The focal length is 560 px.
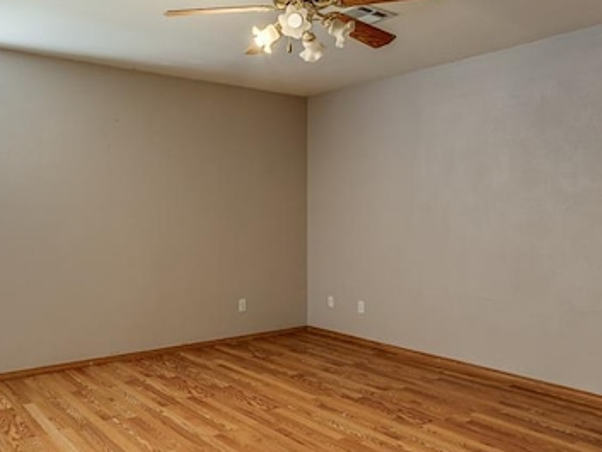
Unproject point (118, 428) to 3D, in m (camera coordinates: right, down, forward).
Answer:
(-1.07, 1.18, 3.21)

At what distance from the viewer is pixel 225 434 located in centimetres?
321

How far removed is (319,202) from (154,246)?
186cm

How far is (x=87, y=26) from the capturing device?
349cm

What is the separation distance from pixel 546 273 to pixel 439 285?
35.4 inches

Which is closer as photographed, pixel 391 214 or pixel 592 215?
pixel 592 215

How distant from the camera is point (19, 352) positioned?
13.5 ft

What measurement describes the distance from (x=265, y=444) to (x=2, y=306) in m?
2.33

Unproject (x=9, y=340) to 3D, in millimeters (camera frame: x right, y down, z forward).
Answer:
(-2226, 870, 4073)

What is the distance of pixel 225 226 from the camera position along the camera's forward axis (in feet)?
17.6

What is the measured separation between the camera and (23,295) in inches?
162

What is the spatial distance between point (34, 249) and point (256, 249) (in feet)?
7.09

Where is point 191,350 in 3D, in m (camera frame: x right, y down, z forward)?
(-1.01, 1.14, 5.07)

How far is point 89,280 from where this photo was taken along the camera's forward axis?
14.7 ft

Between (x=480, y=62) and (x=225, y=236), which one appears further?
(x=225, y=236)

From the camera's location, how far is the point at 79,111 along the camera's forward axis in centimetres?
437

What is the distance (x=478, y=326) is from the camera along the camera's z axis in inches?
180

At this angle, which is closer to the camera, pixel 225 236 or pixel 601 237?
pixel 601 237

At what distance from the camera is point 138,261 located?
4772mm

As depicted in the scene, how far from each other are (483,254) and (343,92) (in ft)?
6.96

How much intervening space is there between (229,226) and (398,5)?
2758 mm
